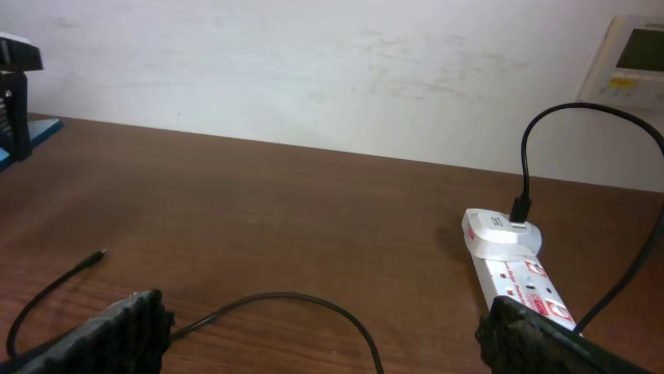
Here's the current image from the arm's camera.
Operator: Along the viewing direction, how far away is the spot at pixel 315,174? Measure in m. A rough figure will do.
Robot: 0.55 m
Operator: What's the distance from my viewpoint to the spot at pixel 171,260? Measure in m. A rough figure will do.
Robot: 0.35 m
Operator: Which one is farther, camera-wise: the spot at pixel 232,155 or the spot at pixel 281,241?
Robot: the spot at pixel 232,155
